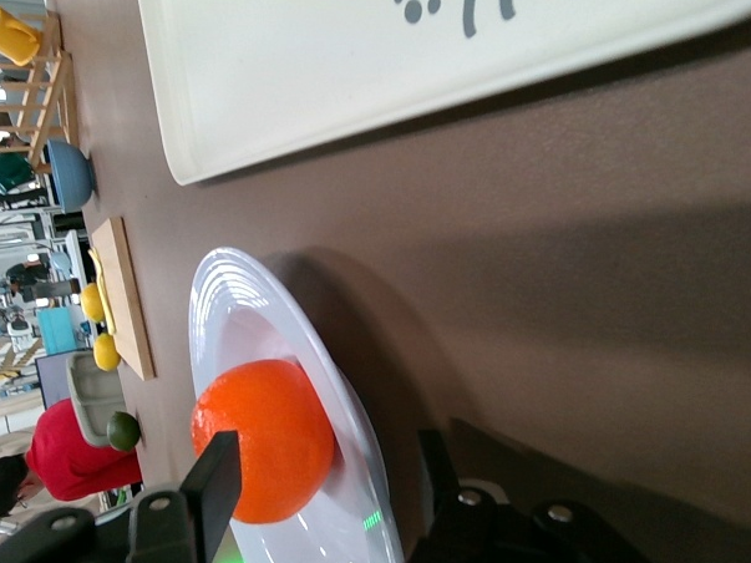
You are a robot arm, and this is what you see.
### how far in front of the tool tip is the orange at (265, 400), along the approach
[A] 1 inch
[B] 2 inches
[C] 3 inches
[B]

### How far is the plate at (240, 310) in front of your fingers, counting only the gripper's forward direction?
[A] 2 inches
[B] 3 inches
[B]

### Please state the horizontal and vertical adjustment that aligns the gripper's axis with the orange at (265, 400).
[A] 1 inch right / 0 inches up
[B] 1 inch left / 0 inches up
[B]

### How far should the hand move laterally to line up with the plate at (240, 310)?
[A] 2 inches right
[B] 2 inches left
[B]

